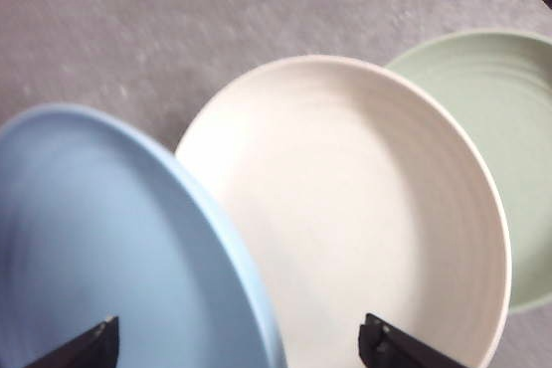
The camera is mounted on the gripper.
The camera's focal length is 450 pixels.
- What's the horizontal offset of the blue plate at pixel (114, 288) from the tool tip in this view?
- 2.1 in to the left
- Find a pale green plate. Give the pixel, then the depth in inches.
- (502, 119), 12.9 in
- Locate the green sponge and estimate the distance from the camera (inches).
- There isn't a green sponge in this view.
